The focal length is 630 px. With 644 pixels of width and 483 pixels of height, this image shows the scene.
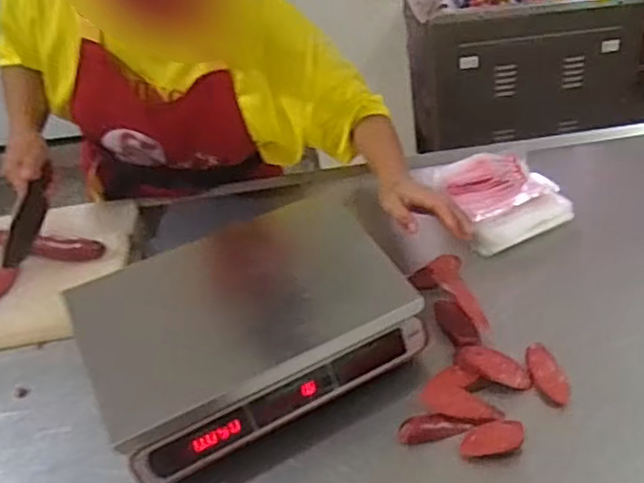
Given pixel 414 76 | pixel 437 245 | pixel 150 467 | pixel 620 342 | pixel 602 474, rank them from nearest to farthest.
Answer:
pixel 602 474 → pixel 150 467 → pixel 620 342 → pixel 437 245 → pixel 414 76

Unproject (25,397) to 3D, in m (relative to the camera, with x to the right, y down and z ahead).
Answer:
(-0.355, 0.197, 0.870)

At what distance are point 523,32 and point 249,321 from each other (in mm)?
1262

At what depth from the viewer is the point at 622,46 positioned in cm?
168.7

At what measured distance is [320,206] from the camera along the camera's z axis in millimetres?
862

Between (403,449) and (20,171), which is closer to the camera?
(403,449)

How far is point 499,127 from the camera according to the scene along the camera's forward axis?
1841 millimetres

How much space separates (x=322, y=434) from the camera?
0.74 metres

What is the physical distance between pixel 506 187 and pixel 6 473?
2.407 feet

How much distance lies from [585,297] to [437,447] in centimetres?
31.6

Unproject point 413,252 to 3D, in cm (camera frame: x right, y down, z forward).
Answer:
(15.3, 1.9, 103.4)

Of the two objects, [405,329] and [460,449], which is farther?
[405,329]

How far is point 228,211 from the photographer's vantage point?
116.1 centimetres

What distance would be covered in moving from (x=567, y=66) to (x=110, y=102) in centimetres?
125.8

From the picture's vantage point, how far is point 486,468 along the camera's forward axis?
2.144 ft

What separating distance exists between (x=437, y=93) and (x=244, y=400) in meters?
1.33

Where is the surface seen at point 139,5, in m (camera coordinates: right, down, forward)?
(-0.227, -0.308, 0.936)

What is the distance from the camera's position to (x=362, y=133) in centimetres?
102.4

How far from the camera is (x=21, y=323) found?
1.00 metres

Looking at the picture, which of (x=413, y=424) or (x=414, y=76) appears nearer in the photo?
(x=413, y=424)

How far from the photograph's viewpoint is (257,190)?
116.8 cm

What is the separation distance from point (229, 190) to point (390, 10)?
859 mm

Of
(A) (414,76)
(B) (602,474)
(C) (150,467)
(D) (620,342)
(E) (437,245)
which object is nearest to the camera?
(B) (602,474)
